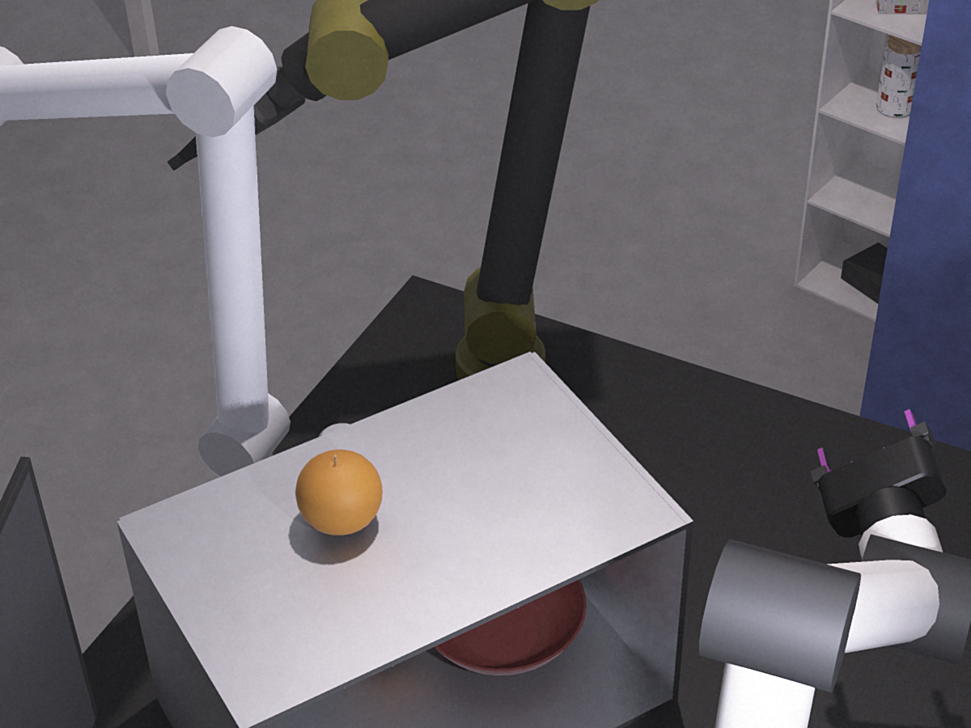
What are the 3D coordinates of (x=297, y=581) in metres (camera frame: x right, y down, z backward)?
(-0.177, 0.205, -1.660)

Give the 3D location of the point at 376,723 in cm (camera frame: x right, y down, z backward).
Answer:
(-11.5, 38.1, -186.9)

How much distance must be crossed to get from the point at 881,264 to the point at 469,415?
192.4 centimetres

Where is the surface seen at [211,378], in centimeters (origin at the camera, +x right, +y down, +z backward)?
(-52.9, 2.7, -341.0)

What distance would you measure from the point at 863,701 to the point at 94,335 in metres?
2.05

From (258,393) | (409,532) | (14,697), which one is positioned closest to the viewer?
(14,697)

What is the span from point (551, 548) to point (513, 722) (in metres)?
0.27

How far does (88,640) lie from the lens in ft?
9.60

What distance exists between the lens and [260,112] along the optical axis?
6.383 feet

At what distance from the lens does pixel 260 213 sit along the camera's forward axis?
12.488 ft

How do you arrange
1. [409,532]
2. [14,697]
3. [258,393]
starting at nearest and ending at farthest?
[14,697], [409,532], [258,393]

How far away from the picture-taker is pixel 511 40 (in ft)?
14.18

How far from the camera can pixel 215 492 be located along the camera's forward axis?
1750 millimetres

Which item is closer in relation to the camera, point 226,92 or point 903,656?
point 226,92

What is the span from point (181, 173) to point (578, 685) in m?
2.30

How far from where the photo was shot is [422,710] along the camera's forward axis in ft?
6.17

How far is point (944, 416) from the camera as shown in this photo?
2.92m

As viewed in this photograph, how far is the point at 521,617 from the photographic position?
1.97 meters

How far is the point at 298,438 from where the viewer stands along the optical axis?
2.21 m

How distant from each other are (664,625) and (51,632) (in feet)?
2.07

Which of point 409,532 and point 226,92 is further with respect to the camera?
point 409,532

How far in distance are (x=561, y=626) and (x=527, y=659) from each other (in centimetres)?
5.4
